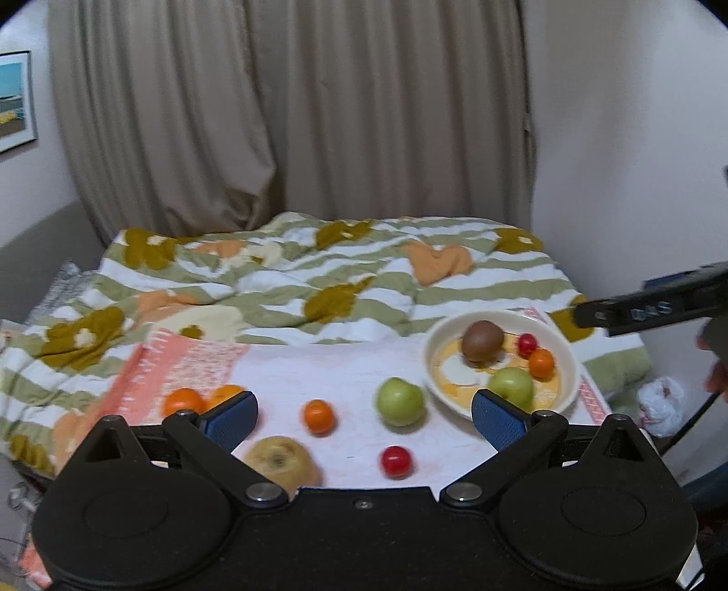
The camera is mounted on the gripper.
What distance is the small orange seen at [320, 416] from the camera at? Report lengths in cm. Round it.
35
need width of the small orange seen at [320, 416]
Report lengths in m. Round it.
0.04
